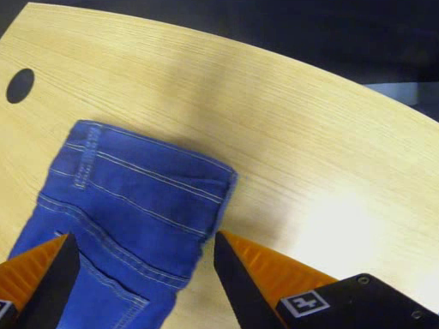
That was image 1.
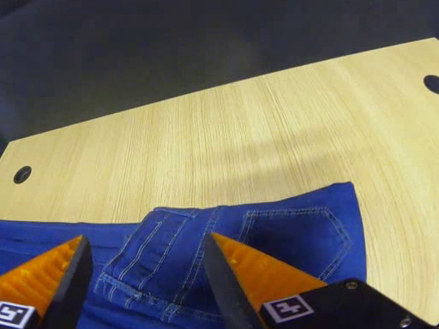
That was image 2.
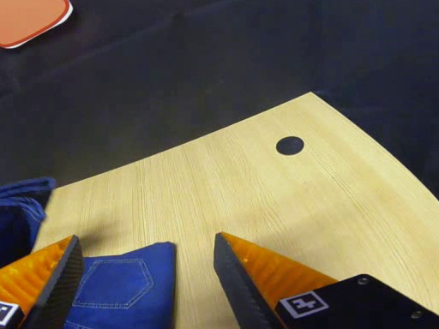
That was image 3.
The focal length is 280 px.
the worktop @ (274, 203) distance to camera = 41.7 centimetres
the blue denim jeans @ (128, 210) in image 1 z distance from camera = 21.0 centimetres
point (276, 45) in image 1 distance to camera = 58.9 centimetres
